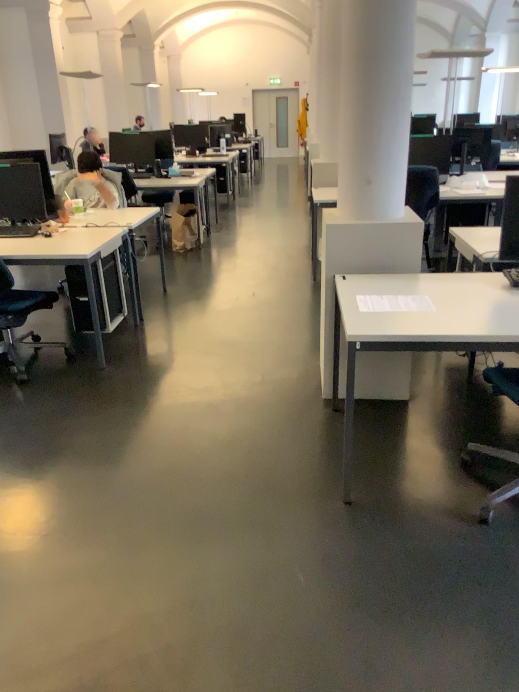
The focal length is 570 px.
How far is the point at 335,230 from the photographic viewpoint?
283 cm

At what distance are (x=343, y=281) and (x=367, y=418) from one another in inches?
29.8

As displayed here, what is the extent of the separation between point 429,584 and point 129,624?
0.98m

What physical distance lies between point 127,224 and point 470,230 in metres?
2.41

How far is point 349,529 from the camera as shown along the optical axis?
2154mm

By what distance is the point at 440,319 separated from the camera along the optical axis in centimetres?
218

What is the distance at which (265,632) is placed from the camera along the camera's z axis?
1734 mm

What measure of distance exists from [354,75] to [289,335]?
1865 mm

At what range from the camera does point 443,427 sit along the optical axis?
9.25ft

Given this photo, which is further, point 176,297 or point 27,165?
point 176,297

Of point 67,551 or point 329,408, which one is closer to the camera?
point 67,551

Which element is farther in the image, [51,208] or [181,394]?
[51,208]

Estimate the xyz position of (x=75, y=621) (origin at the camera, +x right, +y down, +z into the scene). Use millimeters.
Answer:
(-573, 888, 1793)

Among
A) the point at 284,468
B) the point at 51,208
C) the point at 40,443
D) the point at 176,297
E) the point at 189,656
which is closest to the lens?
the point at 189,656

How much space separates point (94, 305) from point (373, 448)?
2.00 m

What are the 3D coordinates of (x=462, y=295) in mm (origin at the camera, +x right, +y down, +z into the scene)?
(869, -186, 2436)

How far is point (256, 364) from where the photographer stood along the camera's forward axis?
3.61 metres

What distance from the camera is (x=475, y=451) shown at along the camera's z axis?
254 cm

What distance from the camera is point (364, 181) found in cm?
281

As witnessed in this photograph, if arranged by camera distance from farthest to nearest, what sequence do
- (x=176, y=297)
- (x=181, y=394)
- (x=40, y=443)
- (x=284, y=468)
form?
1. (x=176, y=297)
2. (x=181, y=394)
3. (x=40, y=443)
4. (x=284, y=468)

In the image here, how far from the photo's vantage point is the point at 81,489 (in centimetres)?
244

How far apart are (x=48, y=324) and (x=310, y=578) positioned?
2769 mm

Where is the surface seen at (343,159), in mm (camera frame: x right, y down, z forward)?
(415, -875, 2797)
